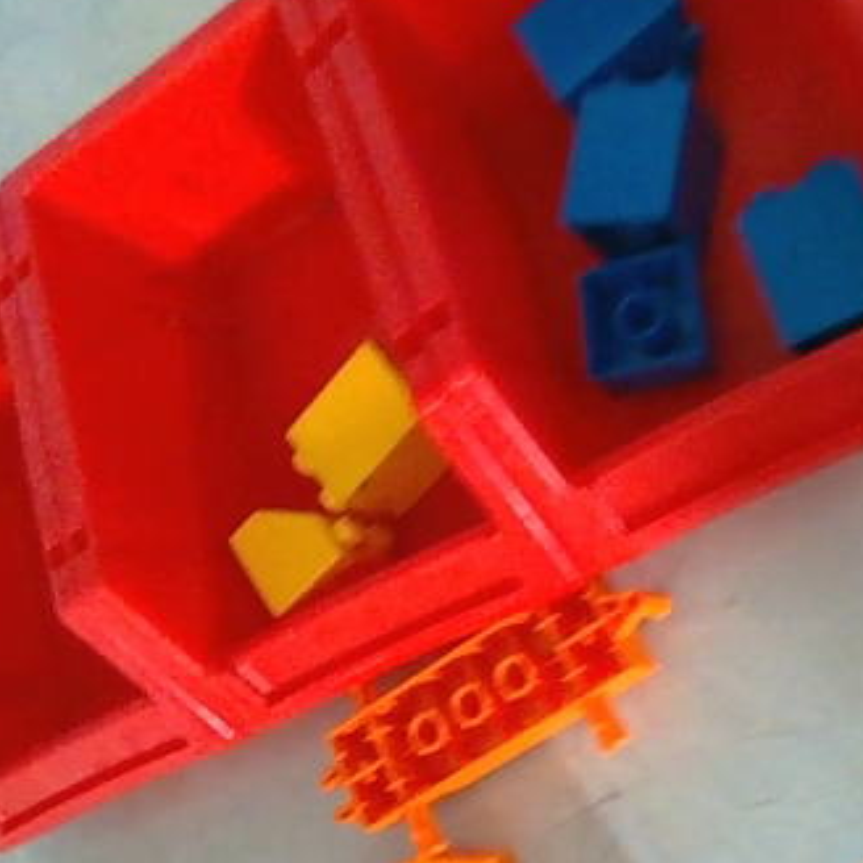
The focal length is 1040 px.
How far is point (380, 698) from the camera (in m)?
0.30
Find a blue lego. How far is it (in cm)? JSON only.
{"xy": [830, 264], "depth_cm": 24.8}
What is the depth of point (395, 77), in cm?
27.0
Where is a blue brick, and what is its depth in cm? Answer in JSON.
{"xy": [643, 303], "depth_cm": 27.8}
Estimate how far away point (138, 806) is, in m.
0.36
